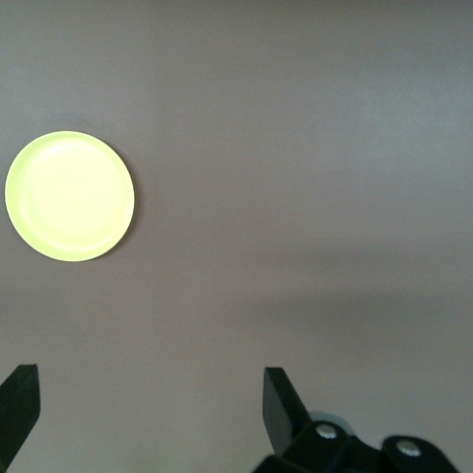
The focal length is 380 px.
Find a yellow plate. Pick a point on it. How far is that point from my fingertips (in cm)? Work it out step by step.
Where the fingertips would meet: at (155, 376), depth: about 16.4 cm
Yellow plate: at (70, 191), depth: about 55.3 cm
Ahead = object depth - fingertip depth = 55.3 - 16.4 = 38.9 cm
Right of the fingertips: about -14.9 cm
Down from the fingertips: about -12.7 cm
Straight-line distance = sqrt(ahead^2 + right^2 + down^2) = sqrt(38.9^2 + (-14.9)^2 + (-12.7)^2) = 43.5 cm
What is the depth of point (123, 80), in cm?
52.9
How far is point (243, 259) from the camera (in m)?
0.563
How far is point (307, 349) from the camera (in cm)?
58.2
